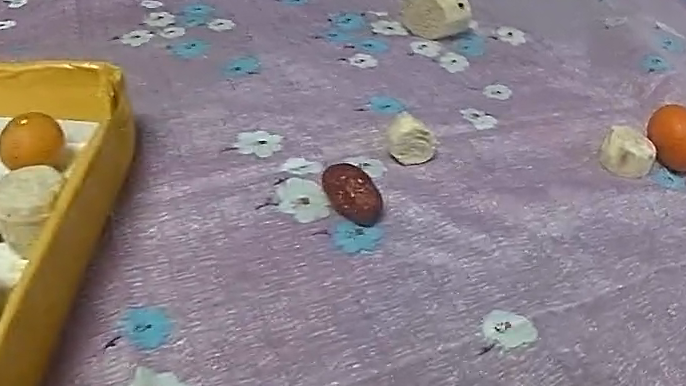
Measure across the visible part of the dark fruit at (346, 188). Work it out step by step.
Real span ≈ 2.9 cm
Edge pixels: (326, 168), (378, 219)
Span in the image = sqrt((378 - 326)^2 + (219 - 168)^2) = 73 px
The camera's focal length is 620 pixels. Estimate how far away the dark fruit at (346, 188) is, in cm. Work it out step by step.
Depth = focal length * real span / span in the image = 620 * 2.9 / 73 = 24.6 cm
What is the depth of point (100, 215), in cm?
23.0
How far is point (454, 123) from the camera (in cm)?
29.6
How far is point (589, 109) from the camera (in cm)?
31.3
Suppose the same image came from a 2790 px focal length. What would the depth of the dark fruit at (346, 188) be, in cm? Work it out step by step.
Depth = focal length * real span / span in the image = 2790 * 2.9 / 73 = 110.8 cm
